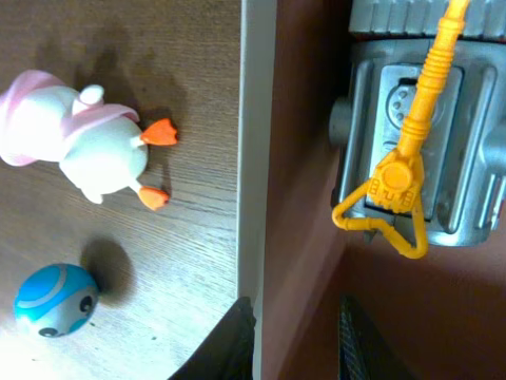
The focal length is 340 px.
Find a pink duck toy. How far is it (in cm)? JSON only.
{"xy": [55, 122], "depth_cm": 22.0}
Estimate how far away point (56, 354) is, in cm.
37.9
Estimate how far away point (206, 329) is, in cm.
24.6
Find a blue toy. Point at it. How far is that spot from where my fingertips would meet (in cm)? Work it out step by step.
Where the fingertips would meet: at (285, 314), depth ≈ 9.5 cm
Blue toy: at (58, 296), depth ≈ 26.5 cm
Forward = object depth - fingertip depth = 26.5 - 9.5 = 17.0 cm
Right of the fingertips ≈ -17.8 cm
Down from the fingertips ≈ 4.9 cm
Straight-line distance = √(forward² + right² + down²) = √(17.0² + (-17.8)² + 4.9²) = 25.1 cm
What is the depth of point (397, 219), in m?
0.09
